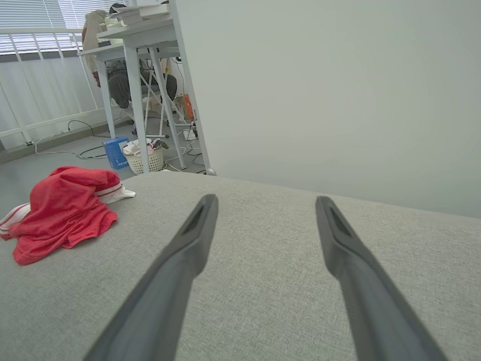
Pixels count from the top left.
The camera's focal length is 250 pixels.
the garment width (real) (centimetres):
11
